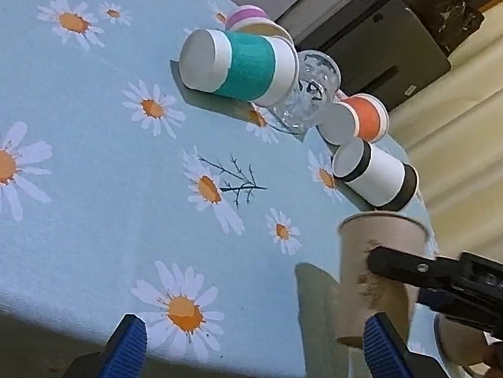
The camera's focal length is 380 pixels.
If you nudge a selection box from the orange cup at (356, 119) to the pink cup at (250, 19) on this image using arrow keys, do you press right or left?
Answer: left
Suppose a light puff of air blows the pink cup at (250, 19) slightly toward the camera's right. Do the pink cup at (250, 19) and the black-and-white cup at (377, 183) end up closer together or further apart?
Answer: closer together
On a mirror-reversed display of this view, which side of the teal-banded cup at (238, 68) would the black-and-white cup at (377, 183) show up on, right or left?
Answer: left
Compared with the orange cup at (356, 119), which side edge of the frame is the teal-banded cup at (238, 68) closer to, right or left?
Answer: left
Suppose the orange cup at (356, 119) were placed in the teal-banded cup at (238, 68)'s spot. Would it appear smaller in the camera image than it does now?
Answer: no
